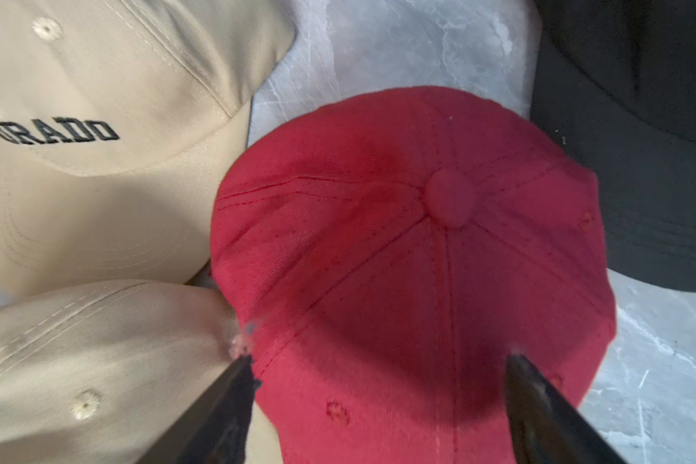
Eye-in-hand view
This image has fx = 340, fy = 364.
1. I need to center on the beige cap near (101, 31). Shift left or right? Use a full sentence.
Relative to my fingers, the beige cap near (101, 31) is on my left.
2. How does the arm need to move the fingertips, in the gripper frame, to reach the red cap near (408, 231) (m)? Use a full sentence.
Getting the fingertips onto the red cap near (408, 231) requires moving 0.008 meters right, 0.031 meters up and 0.022 meters forward.
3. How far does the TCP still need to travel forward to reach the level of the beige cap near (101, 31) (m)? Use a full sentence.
Ignoring sideways offset, the beige cap near (101, 31) is ahead of the fingertips along the approach axis by 0.101 meters.
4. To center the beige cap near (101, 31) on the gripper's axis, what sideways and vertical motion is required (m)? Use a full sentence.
The sideways and vertical offset from the gripper's axis to the beige cap near (101, 31) is 0.127 meters left and 0.078 meters up.
